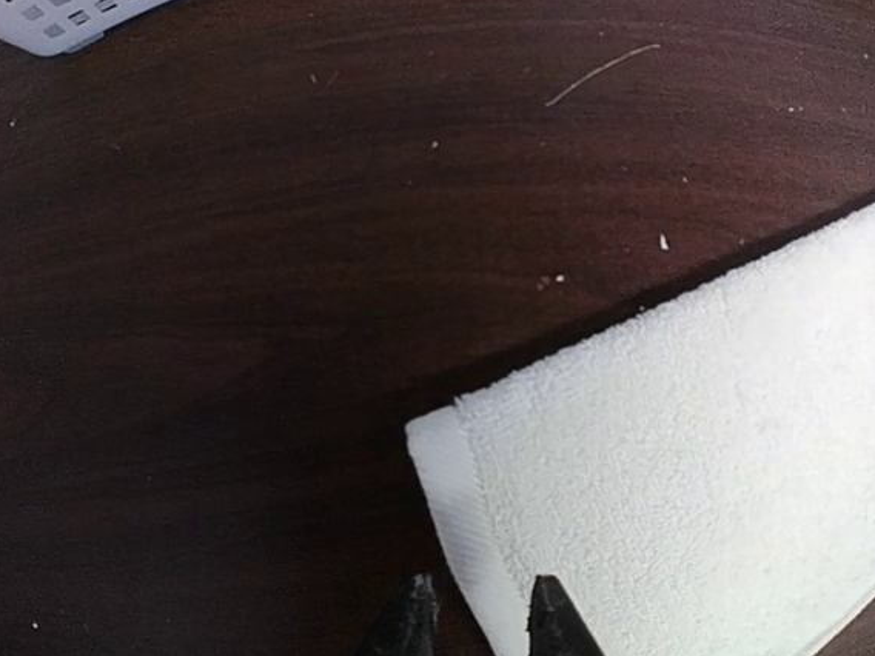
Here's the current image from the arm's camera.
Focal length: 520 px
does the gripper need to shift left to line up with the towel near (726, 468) No
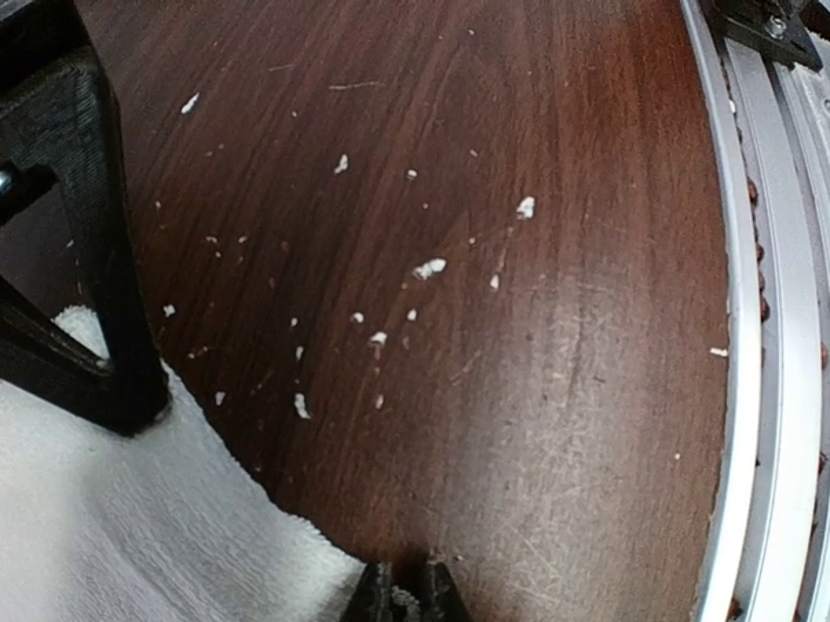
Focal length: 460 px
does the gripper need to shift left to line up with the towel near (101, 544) Yes
